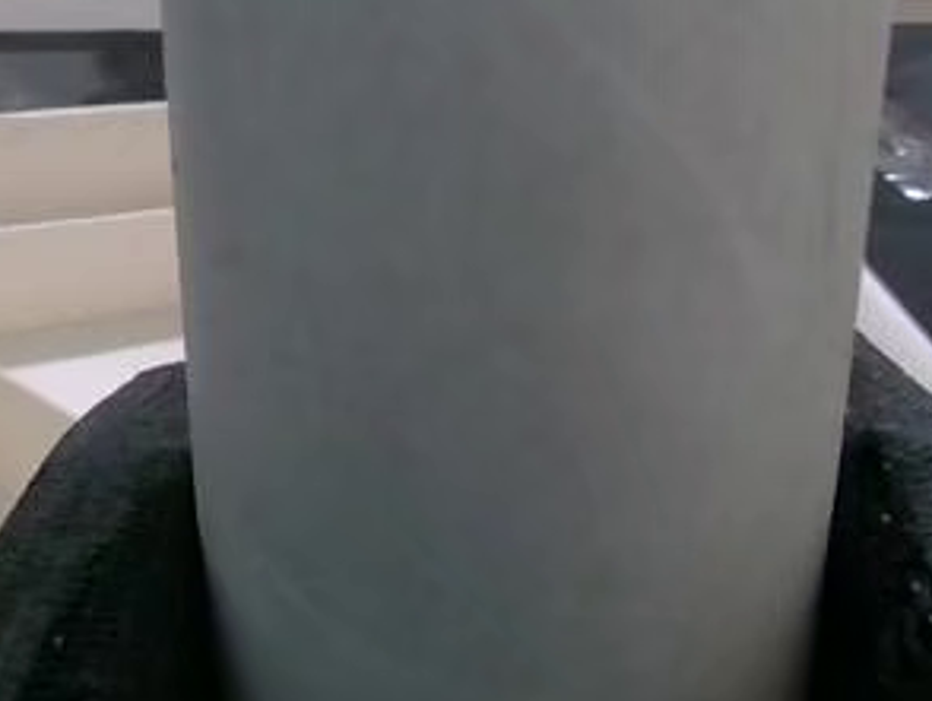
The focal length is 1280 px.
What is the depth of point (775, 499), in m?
0.06
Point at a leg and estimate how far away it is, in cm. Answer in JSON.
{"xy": [534, 223], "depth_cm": 5.7}
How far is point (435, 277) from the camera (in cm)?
5.8
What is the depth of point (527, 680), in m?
0.06
